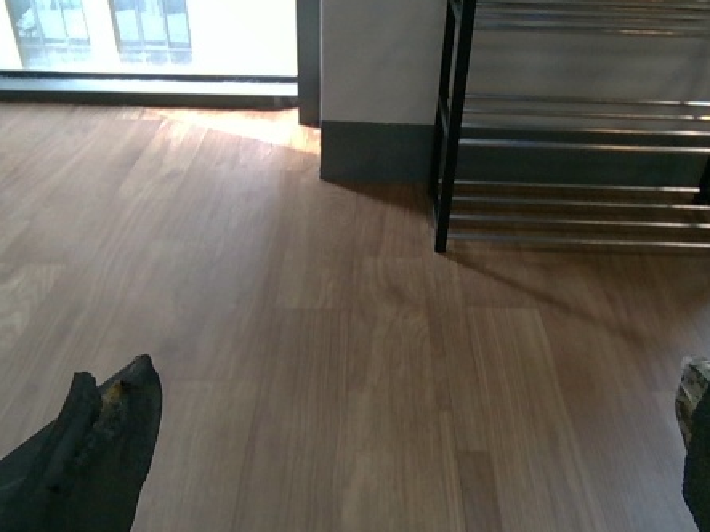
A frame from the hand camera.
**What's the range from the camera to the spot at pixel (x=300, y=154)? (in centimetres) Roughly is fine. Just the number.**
129

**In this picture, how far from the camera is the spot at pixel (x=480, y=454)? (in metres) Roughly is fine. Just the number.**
0.69

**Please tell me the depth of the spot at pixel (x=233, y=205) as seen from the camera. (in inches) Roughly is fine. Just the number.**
44

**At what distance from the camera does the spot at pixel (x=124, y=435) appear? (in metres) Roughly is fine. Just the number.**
0.09

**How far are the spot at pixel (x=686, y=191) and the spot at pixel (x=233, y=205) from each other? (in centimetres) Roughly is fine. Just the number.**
84

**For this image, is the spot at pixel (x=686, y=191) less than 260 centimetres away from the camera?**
Yes.

